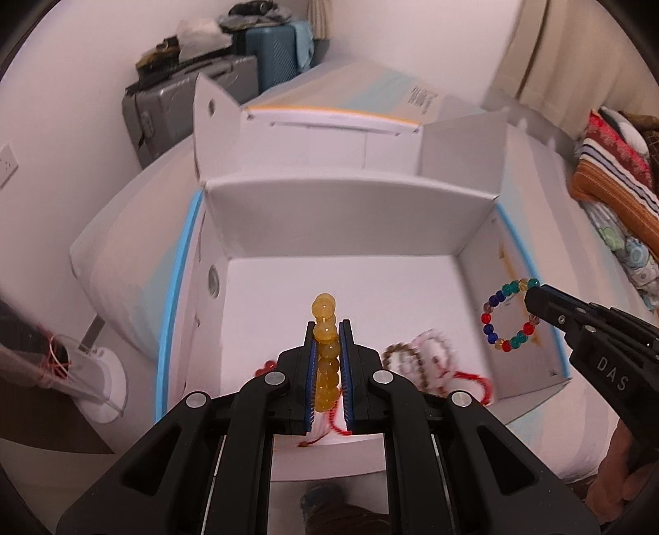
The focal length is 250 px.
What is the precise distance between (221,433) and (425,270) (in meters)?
0.316

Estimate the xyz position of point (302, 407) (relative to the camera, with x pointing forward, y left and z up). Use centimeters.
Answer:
(6.8, 0.7, -4.1)

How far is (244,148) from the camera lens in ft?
1.287

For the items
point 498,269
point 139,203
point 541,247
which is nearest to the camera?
point 498,269

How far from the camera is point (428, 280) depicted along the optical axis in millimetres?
319

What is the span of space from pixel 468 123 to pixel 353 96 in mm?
563

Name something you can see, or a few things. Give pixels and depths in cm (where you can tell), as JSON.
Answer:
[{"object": "pale bead strands", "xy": [428, 353]}, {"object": "box", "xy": [350, 214], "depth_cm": 26.4}]

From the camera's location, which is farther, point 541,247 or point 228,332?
point 541,247

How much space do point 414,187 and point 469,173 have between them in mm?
140

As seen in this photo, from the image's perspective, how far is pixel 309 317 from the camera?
27.6 centimetres

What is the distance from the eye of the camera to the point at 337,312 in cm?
28.3

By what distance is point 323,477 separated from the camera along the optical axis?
0.357 ft

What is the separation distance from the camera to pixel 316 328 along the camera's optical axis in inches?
4.26

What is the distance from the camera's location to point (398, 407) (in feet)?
0.205

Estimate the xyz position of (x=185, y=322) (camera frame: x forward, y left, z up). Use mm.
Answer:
(162, 104, -38)

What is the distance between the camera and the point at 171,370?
134 mm

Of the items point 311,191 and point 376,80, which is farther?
point 376,80

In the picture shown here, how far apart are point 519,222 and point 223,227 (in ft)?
1.879
